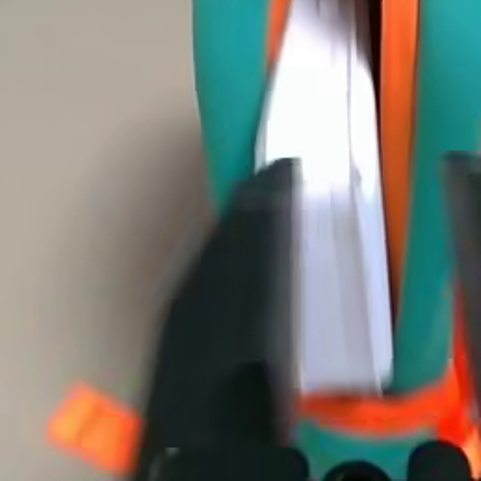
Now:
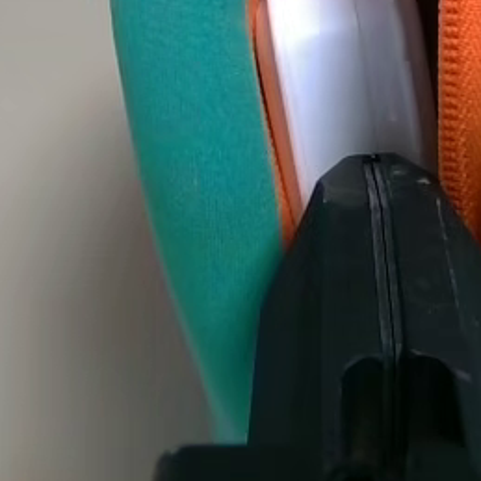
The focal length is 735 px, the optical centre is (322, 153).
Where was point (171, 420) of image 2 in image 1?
hidden
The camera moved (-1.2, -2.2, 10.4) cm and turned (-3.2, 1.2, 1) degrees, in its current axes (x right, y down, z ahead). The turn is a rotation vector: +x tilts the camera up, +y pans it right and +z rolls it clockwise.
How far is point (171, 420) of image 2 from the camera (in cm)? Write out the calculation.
Same point in image 1: hidden, so can't triangulate
Estimated depth: about 25.7 cm
